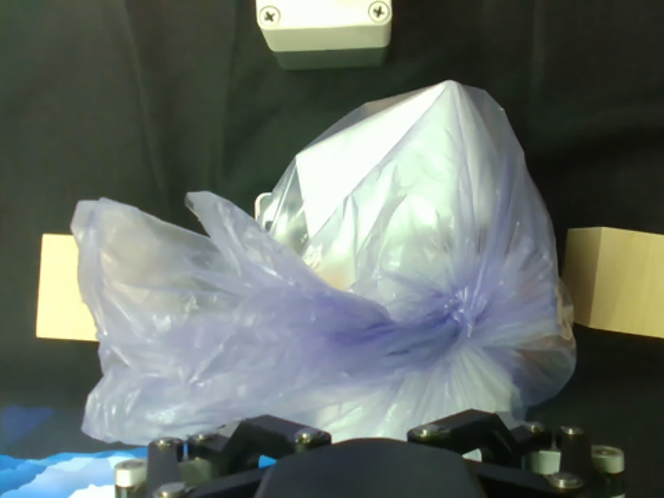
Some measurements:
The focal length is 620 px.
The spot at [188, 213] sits 419 millimetres from the camera.
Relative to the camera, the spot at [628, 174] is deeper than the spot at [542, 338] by 138 millimetres.
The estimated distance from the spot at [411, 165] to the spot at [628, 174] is 207 millimetres.
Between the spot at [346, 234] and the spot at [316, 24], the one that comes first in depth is the spot at [346, 234].
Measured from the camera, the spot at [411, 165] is 274 millimetres away.
